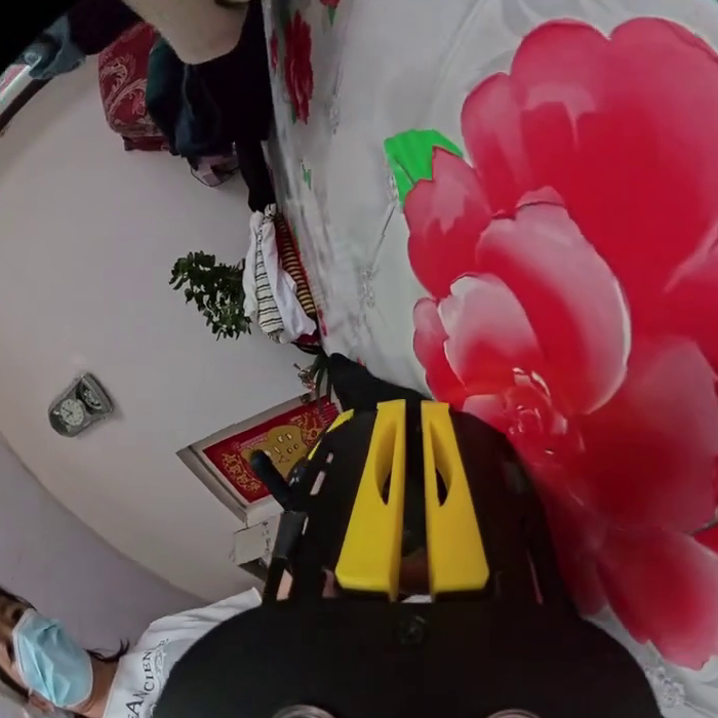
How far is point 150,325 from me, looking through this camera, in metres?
1.330 metres
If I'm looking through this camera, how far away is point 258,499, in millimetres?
2279 millimetres
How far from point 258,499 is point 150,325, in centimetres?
170.2 centimetres
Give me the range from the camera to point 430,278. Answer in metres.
0.126 metres
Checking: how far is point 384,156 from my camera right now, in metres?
0.128 metres
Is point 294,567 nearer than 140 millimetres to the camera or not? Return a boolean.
true
